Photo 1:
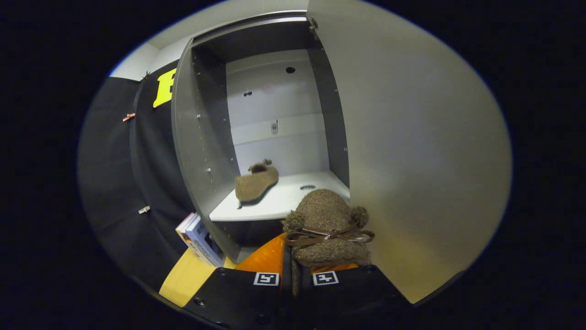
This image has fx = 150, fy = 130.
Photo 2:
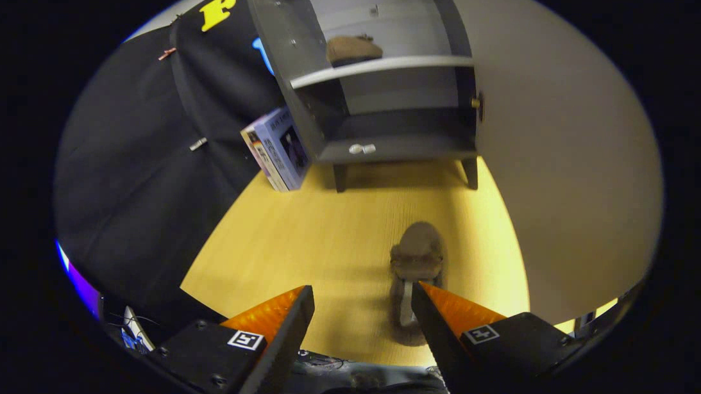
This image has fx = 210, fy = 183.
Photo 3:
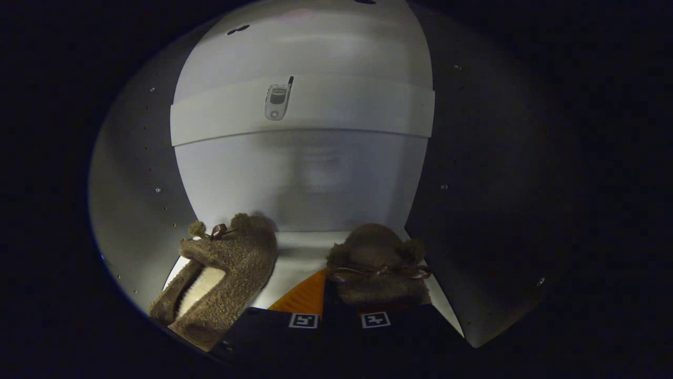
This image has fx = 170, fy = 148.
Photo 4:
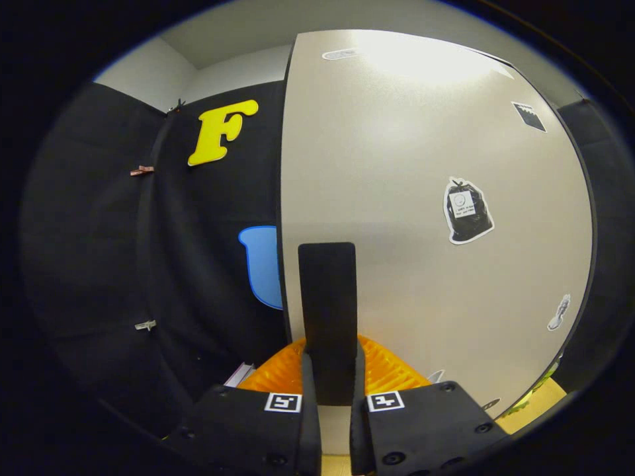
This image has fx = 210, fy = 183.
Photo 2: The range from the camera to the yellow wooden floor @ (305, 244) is 43 centimetres.
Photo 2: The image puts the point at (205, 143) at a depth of 74 centimetres.
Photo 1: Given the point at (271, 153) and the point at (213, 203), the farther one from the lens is the point at (271, 153).
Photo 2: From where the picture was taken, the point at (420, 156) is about 41 centimetres away.
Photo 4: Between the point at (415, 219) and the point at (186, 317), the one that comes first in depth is the point at (415, 219).
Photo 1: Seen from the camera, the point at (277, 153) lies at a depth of 54 centimetres.
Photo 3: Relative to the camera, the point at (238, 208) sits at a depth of 25 centimetres.
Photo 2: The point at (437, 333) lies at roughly 8 centimetres from the camera.
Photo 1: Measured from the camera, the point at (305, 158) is 54 centimetres away.
